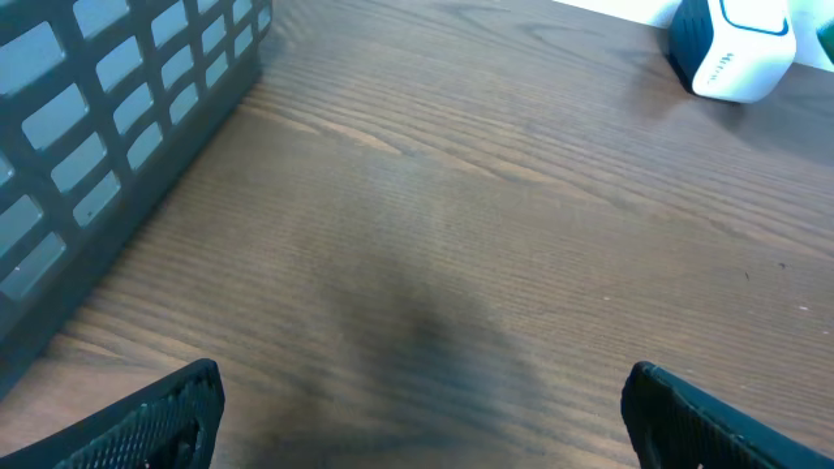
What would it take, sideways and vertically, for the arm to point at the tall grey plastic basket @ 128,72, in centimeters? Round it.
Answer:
left: 12; up: 6
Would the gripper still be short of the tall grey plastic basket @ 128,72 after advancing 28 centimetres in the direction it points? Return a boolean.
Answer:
False
